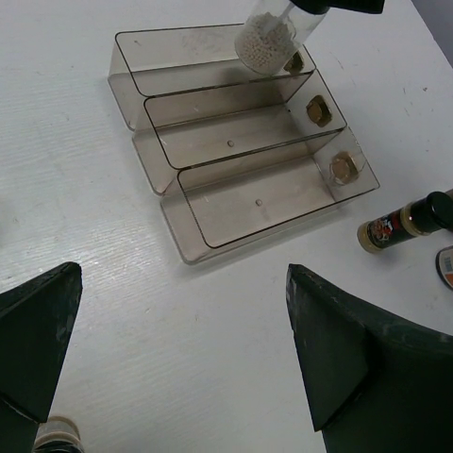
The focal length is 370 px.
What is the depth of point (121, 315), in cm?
33.7
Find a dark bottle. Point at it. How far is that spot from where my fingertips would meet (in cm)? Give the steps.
Where the fingertips would meet: at (181, 272), depth ≈ 14.9 cm
Dark bottle: at (431, 214), depth ≈ 37.4 cm
Ahead = object depth - fingertip depth = 37.4 - 14.9 = 22.5 cm
Right of the fingertips ≈ 24.6 cm
Down from the fingertips ≈ -3.3 cm
Distance = √(ahead² + right² + down²) = √(22.5² + 24.6² + (-3.3)²) = 33.5 cm
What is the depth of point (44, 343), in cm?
11.6
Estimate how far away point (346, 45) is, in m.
0.586
